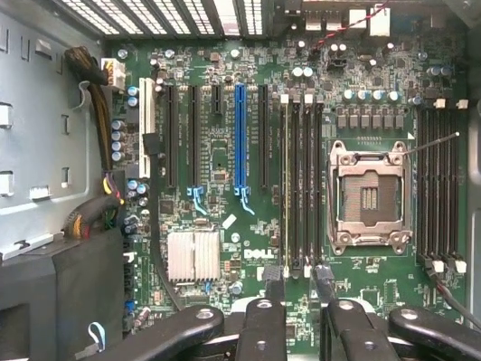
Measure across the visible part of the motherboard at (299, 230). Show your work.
Real span: about 28.6 cm
Edge pixels: (284, 37), (309, 351)
Span in pixels = sqrt((309 - 284)^2 + (351 - 37)^2) = 315 px
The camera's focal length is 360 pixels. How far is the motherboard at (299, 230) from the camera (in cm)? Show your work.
Distance from the camera = focal length * real span / span in pixels = 360 * 28.6 / 315 = 32.7 cm
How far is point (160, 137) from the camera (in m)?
0.318
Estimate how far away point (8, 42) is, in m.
0.200
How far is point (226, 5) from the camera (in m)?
0.251
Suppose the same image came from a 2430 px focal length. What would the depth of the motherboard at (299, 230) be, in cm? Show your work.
Distance from the camera = focal length * real span / span in pixels = 2430 * 28.6 / 315 = 220.6 cm
